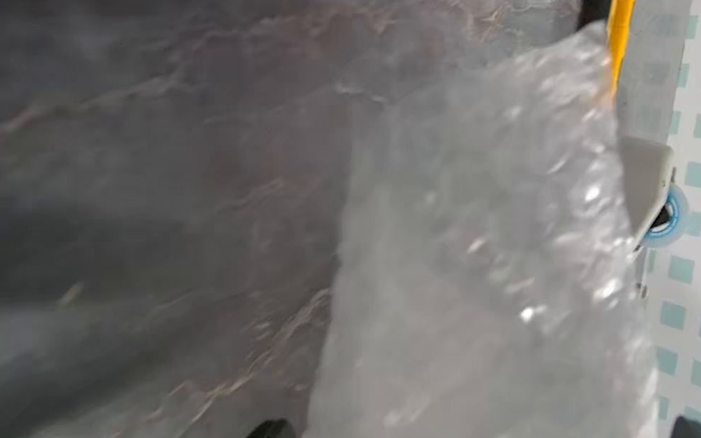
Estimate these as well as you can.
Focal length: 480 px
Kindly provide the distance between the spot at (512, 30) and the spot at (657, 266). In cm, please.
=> They're about 55cm apart.
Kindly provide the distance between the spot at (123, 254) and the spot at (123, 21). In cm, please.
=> They're about 4cm apart.
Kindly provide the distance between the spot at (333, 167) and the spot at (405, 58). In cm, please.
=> They're about 4cm apart.
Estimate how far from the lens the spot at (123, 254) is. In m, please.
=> The spot at (123, 254) sits about 0.10m away.
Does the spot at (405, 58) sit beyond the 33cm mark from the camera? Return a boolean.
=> false
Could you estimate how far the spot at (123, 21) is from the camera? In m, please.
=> 0.09m or so.
